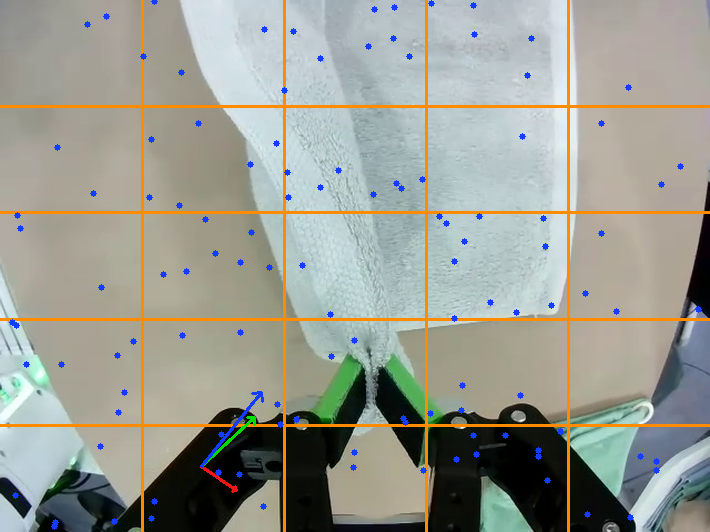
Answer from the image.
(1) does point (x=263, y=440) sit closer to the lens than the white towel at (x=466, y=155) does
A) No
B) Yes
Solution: B
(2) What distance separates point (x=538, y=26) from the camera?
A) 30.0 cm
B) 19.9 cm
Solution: B
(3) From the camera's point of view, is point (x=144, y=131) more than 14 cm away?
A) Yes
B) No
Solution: A
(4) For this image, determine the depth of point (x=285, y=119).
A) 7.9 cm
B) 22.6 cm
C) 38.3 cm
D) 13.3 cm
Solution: D
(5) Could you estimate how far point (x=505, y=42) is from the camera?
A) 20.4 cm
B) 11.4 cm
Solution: A
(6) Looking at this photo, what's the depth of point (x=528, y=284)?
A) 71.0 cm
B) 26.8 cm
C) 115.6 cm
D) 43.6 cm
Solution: B
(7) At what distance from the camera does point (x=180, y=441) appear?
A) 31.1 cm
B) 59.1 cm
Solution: A
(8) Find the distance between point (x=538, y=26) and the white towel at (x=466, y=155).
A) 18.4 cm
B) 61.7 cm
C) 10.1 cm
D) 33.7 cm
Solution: C
